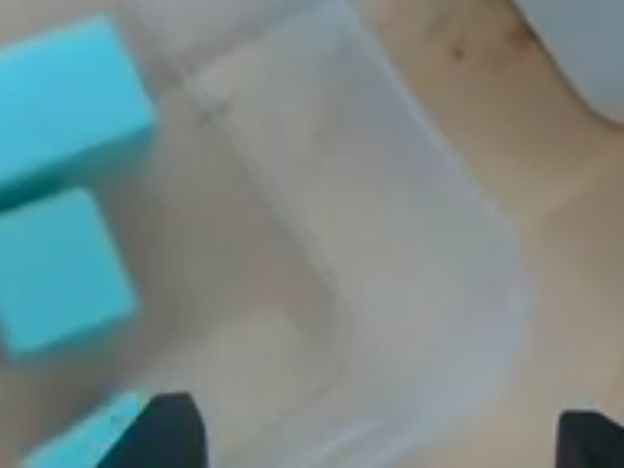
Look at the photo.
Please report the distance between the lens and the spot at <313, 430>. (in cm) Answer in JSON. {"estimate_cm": 27.6}
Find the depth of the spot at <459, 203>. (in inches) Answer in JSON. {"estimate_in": 11.8}
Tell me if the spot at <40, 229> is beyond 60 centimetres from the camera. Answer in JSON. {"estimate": false}
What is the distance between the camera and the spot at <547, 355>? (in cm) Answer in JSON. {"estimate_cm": 29.7}
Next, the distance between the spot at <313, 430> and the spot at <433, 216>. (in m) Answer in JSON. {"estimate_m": 0.069}
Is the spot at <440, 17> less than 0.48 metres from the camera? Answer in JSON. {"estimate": true}
